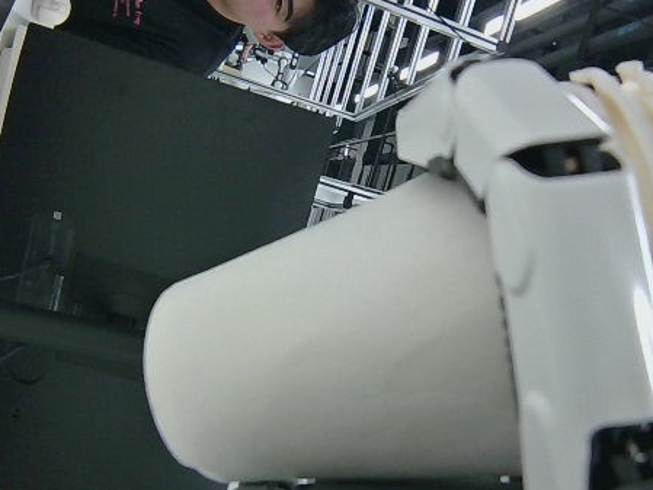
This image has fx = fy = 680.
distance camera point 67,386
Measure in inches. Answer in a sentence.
From the viewpoint of this photo, point 67,386 is 29.2in away.
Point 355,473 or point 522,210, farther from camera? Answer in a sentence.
Between point 355,473 and point 522,210, the more distant from the lens is point 355,473.
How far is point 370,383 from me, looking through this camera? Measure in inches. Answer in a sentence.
Relative to the camera, point 370,383 sits at a depth of 4.4in.
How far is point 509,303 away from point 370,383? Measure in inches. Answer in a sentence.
The actual distance between point 509,303 and point 370,383 is close to 1.1in.
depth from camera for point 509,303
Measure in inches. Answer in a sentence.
Point 509,303 lies at roughly 3.7in from the camera.
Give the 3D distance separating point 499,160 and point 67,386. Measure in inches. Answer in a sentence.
The distance of point 499,160 from point 67,386 is about 28.9in.
